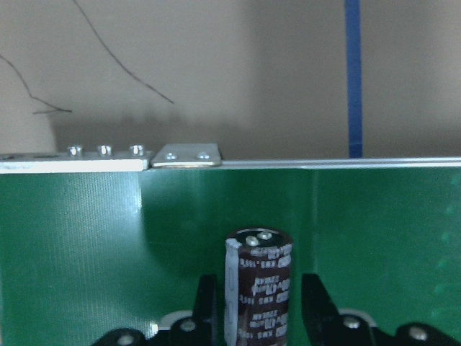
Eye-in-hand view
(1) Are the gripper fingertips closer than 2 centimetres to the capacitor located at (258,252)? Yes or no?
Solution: no
